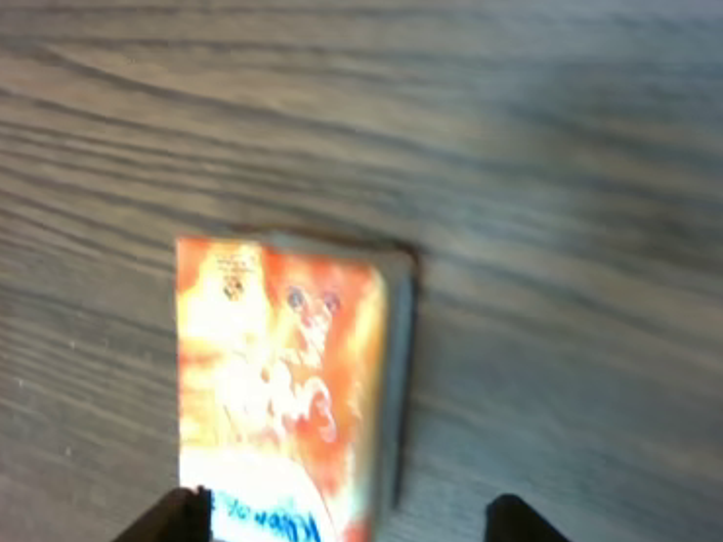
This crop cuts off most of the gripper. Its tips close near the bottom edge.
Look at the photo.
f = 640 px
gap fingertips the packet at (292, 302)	5.3 centimetres
